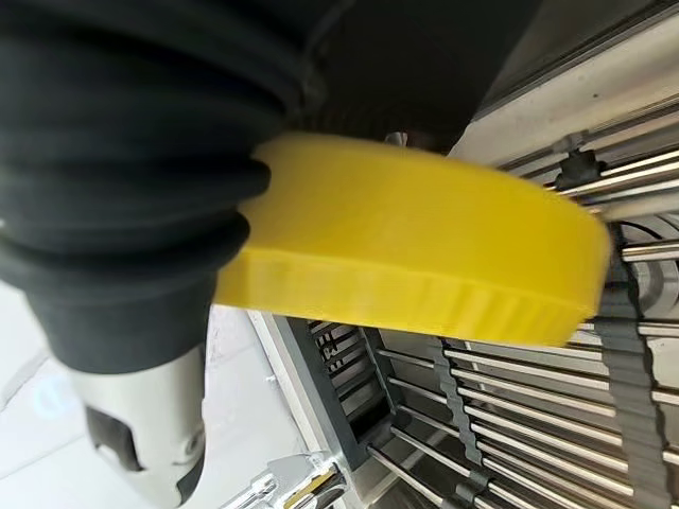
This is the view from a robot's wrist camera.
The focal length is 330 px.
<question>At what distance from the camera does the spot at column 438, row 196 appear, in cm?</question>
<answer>7.3 centimeters.</answer>
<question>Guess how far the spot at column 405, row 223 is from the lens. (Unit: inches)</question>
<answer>3.1 inches.</answer>
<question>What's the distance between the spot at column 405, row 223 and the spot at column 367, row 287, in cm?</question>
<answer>2.2 centimeters.</answer>
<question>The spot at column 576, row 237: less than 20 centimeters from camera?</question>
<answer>Yes.</answer>
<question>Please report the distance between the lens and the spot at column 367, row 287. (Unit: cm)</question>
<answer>9.1 centimeters.</answer>
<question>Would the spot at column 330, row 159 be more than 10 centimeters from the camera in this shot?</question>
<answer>No.</answer>
